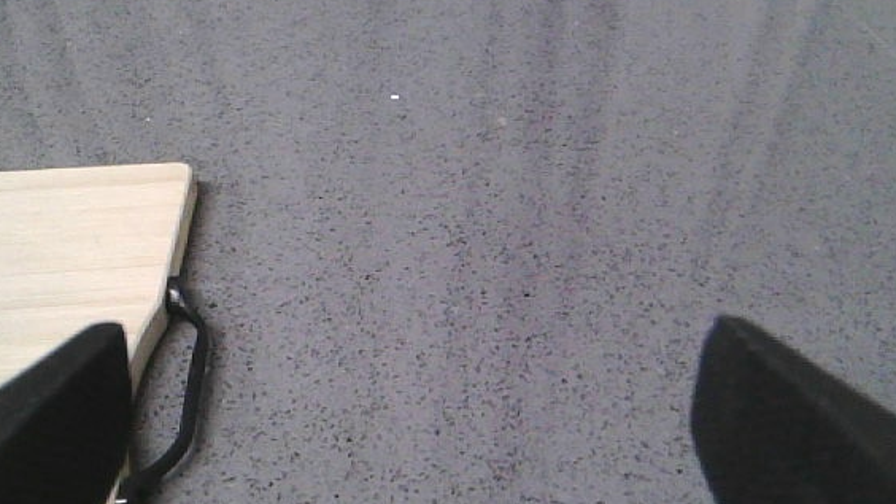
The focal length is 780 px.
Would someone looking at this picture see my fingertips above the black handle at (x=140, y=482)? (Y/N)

Y.

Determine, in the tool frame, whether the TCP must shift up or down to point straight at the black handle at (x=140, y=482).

Shift down.

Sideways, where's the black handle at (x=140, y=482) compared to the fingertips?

0.103 metres to the left, roughly.

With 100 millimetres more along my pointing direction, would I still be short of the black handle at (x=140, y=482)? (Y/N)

Y

